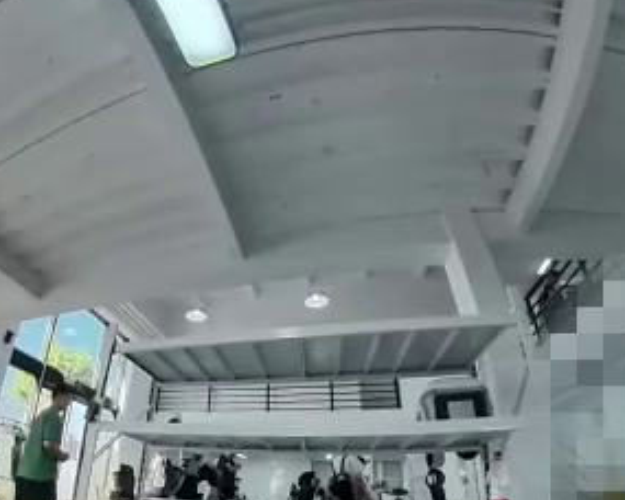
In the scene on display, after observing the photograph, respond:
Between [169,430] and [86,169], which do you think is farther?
[86,169]

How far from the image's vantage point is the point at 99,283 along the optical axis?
7.682ft

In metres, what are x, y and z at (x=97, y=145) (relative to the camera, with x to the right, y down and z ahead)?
(-1.104, -0.661, 1.637)

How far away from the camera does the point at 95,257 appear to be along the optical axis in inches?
90.51

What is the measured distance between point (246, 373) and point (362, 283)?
563.3cm

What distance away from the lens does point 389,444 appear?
147.4cm

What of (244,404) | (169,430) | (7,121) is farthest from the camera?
(244,404)

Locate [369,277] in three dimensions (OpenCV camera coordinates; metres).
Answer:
(1.171, 0.534, 7.309)

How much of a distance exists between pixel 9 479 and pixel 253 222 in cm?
501.3

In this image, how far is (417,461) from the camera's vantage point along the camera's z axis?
4.92 metres

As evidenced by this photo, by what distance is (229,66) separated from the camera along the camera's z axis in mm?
1533

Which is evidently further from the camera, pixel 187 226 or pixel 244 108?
pixel 187 226

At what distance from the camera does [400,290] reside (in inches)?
278.38

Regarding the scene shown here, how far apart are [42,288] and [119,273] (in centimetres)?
86.4

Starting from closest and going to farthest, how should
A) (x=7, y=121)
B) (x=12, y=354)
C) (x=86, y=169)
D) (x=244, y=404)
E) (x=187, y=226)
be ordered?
(x=7, y=121)
(x=86, y=169)
(x=187, y=226)
(x=12, y=354)
(x=244, y=404)

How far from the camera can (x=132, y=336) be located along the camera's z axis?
6549mm

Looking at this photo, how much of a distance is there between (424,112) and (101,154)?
171.6cm

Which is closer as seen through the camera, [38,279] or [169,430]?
[169,430]

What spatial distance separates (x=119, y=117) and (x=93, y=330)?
5.78 metres

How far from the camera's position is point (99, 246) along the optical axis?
2227 millimetres

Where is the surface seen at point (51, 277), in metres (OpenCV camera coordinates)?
(-2.252, 0.095, 2.362)

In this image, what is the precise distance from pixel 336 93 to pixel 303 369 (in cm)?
138.8

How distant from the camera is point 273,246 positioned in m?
2.37
